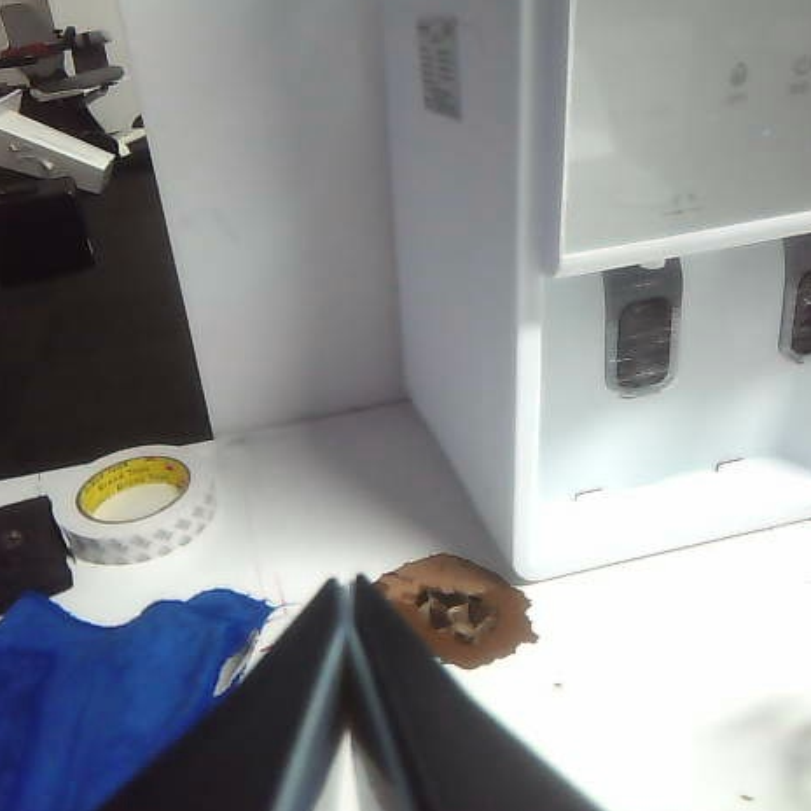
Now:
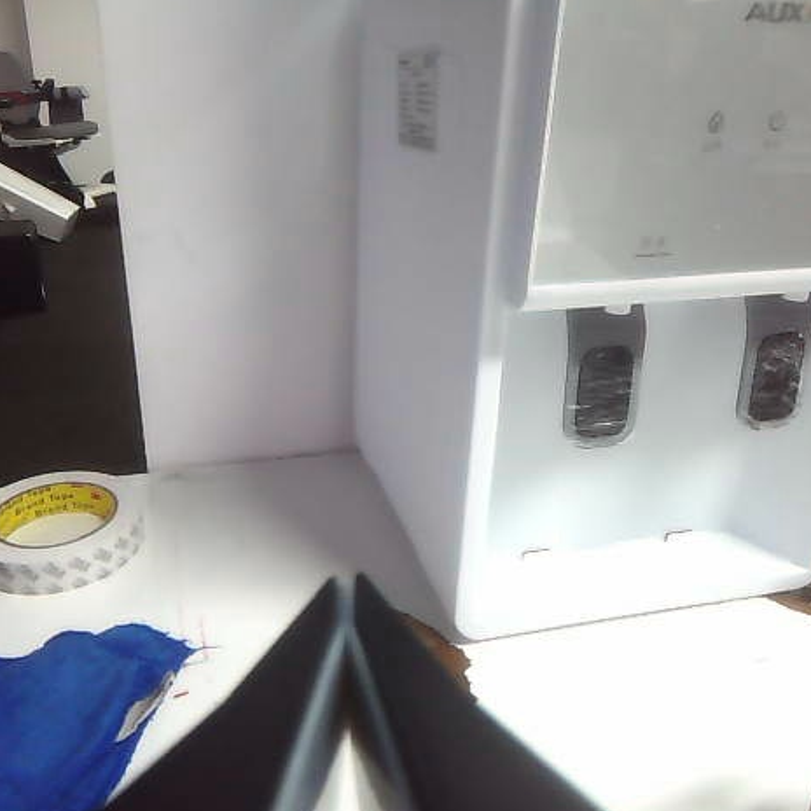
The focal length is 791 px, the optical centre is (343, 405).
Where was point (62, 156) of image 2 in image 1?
[91, 105]
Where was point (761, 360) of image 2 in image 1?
[802, 296]
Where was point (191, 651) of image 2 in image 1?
[271, 609]
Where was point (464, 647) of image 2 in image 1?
[523, 588]
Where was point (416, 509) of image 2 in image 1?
[470, 461]
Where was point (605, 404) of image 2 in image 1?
[646, 354]
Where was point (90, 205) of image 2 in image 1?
[124, 152]
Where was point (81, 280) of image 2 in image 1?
[125, 232]
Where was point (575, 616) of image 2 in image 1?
[629, 552]
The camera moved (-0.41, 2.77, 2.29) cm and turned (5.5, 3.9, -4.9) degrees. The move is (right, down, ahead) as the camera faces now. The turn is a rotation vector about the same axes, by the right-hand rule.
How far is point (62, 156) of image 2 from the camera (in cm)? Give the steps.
Match in image 1: (91, 105)
Lens distortion: small
Without the rotation = (91, 105) rotated by (-5.5, -3.9, 4.9) degrees = (63, 161)
Disparity in y = 161 − 156 = 5 px, too small to triangulate
Depth ≈ 433.2 cm
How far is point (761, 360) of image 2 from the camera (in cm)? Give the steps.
Match in image 1: (802, 296)
Lens distortion: small
Without the rotation = (802, 296) rotated by (-5.5, -3.9, 4.9) degrees = (734, 411)
Disparity in y = 411 − 360 = 51 px
Pixels from centre = 411 − 405 = 6 px
Depth = (focal length × move down − pixels from centre × move ahead) / disparity = (791 × 2.77 − 6 × 2.29) / 51 = (2191.07 − 13.74) / 51 = 2177.33 / 51 = 42.7 cm
